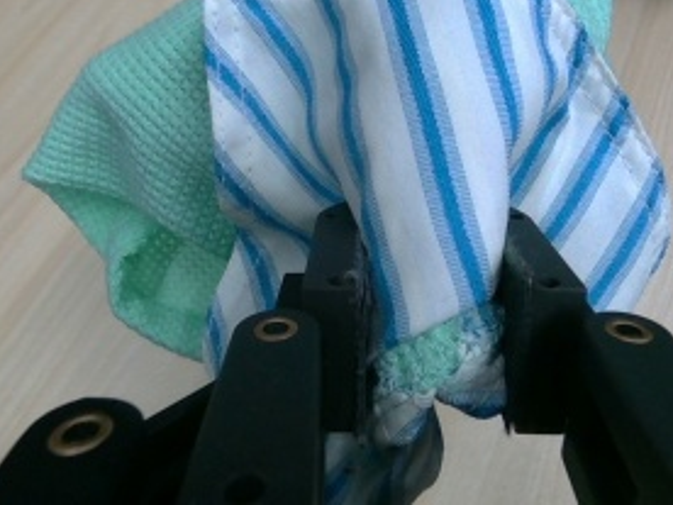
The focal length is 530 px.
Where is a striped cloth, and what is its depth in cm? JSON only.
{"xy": [420, 101], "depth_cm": 8.5}
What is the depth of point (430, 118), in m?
0.084
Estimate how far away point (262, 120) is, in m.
0.099
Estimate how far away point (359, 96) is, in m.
0.088
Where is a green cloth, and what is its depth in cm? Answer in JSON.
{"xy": [152, 152], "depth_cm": 11.2}
